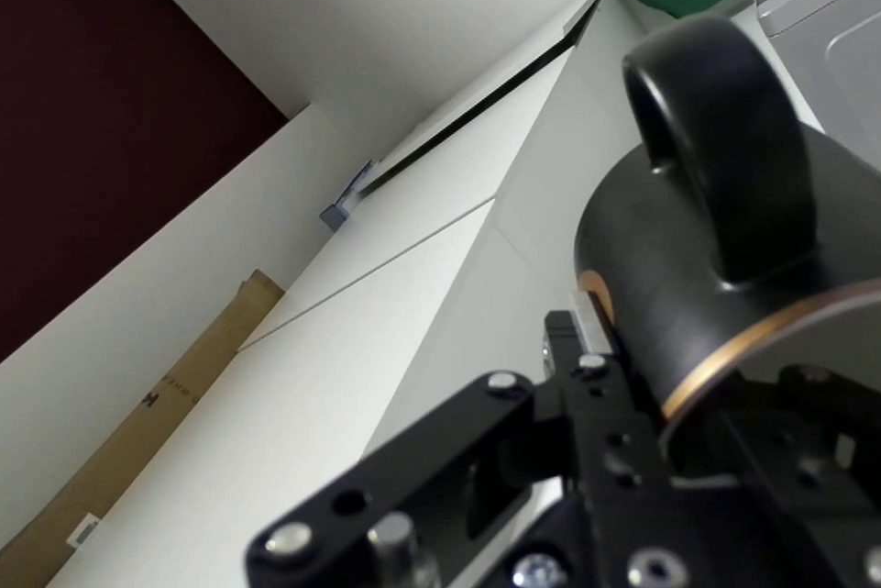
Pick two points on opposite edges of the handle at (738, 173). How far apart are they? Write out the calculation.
True size ≈ 4.9 cm
Opposite edges: (671, 27), (781, 265)
Size in pixels = √((781 − 671)² + (265 − 27)²) = 262 px
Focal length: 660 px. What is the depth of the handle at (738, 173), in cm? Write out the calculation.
Distance from the camera = focal length × true size ÷ size in pixels = 660 × 4.9 ÷ 262 = 12.3 cm
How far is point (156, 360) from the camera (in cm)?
124.6
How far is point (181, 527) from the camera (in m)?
0.713
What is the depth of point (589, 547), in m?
0.086
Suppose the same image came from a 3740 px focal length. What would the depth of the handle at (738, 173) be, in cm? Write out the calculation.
Distance from the camera = focal length × true size ÷ size in pixels = 3740 × 4.9 ÷ 262 = 69.9 cm
